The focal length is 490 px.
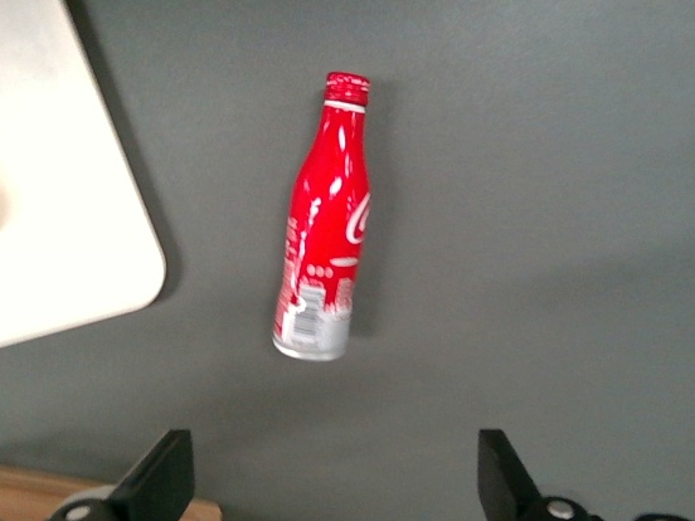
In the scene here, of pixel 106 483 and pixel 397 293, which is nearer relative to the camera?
pixel 397 293

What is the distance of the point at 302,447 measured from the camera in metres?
0.400

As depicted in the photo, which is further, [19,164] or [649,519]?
[19,164]

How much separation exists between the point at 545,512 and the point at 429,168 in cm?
27.7

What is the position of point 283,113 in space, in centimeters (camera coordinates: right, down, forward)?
(-4.4, -10.2, 34.0)

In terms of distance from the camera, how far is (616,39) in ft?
1.045

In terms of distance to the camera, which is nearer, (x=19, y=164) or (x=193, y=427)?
(x=19, y=164)

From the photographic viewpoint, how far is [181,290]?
373 mm

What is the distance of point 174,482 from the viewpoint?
0.127 meters

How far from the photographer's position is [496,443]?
125 millimetres

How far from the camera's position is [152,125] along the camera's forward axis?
34.6 centimetres

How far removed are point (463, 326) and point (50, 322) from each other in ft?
1.058

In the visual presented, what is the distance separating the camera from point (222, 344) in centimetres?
38.2

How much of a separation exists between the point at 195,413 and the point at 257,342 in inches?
3.29

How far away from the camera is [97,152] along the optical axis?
35.0 centimetres

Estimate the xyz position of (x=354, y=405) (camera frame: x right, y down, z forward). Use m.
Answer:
(0.006, 0.118, 0.389)

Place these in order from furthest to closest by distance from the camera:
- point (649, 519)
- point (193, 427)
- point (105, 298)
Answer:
point (193, 427) > point (105, 298) > point (649, 519)

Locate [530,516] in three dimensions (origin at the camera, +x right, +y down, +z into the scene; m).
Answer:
(0.036, 0.050, 0.092)

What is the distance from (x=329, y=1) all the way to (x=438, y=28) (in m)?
0.074

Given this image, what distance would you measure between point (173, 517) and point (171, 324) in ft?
0.889

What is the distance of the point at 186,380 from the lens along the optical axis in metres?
0.391

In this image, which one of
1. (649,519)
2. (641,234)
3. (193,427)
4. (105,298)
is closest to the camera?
(649,519)

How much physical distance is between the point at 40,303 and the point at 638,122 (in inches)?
18.16
